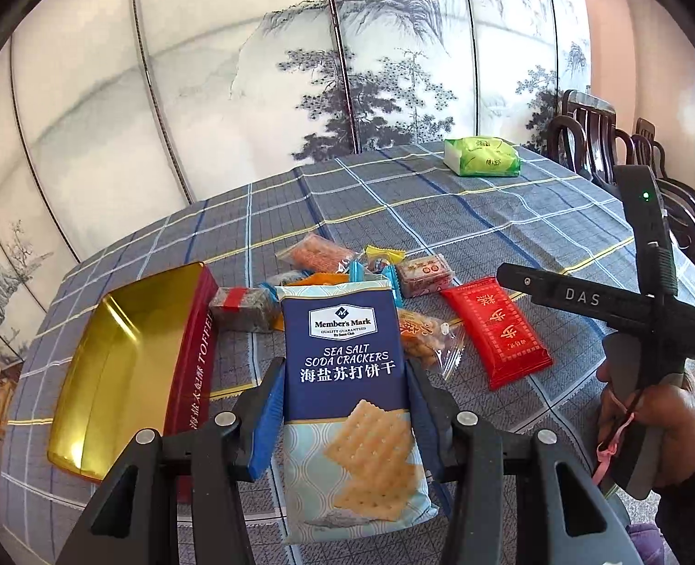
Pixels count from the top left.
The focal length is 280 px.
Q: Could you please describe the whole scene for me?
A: A black gripper is holding a pack of sea salt soda crackers above a table covered with a plaid cloth. An open gold-lined box, assorted wrapped snacks and a green pack lie on the table, and a hand holds another black device marked DAS on the right. Behind the table are pale panels painted with trees, along with some dark wooden chairs.
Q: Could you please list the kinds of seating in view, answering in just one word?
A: Chairs
Q: How far away does the red packet at column 498, row 330 sit from the point where this was shot (mm)? Roughly is fine.
A: 206
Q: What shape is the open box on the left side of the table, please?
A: The open box is rectangular.
